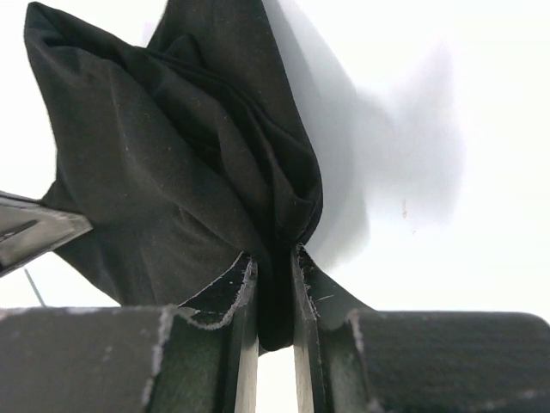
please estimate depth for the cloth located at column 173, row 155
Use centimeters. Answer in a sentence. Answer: The cloth located at column 173, row 155 lies at roughly 15 centimeters from the camera.
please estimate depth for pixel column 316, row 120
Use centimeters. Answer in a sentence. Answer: Pixel column 316, row 120 lies at roughly 18 centimeters from the camera.
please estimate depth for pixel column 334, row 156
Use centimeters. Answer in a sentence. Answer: Pixel column 334, row 156 lies at roughly 18 centimeters from the camera.
